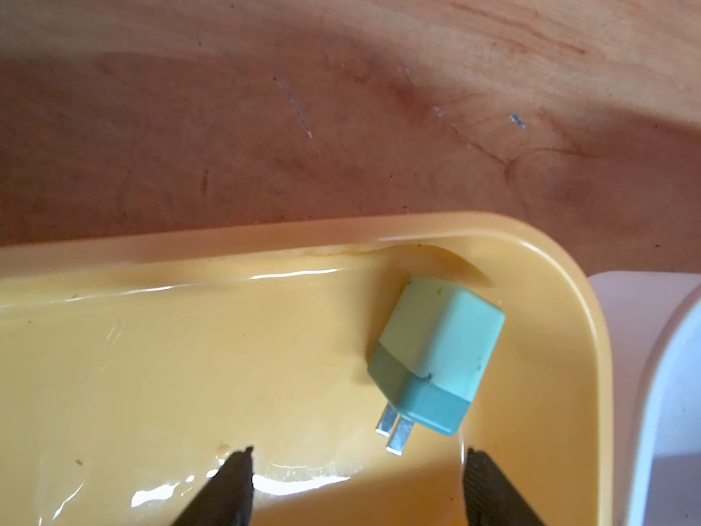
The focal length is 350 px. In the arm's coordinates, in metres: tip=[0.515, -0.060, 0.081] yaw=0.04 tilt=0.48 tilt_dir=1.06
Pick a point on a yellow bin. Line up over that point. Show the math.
Yellow bin: pixel (64, 377)
Where the gripper would land: (320, 386)
Error right in the picture ≈ -0.091 m
Error up in the picture ≈ 0.014 m
Picture right, in the arm's axes = (cos(yaw), sin(yaw)) = (cos(0.04), sin(0.04)) = (0.999, 0.040)
Picture up, in the arm's axes = (-sin(yaw), cos(yaw)) = (-0.040, 0.999)
Move = error right × picture right + error up × picture up = -0.091 × (0.999, 0.040) + 0.014 × (-0.040, 0.999) = (-0.091, 0.010) m
New position = tip + move = (0.515, -0.060) + (-0.091, 0.010) = (0.424, -0.050) m
Length of the move = √((-0.091)² + 0.010²) = 0.092 m
Lined up before the move (within 0.02 m)? 0.092 ≥ 0.02, so no
